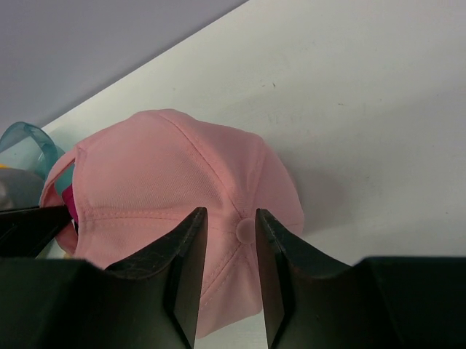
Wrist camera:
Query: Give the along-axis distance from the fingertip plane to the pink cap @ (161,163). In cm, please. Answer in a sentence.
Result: Only counting the approach direction, the pink cap @ (161,163) is forward of the fingertip plane by 2.7cm.
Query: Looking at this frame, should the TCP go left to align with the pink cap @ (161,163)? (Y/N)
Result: Y.
